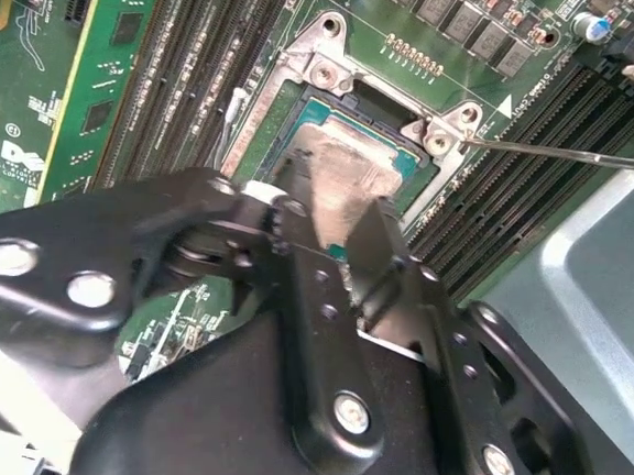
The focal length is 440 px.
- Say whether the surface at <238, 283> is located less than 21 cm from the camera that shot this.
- Yes
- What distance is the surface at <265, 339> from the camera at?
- 7.5 cm
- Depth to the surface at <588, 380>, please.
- 14.3 cm
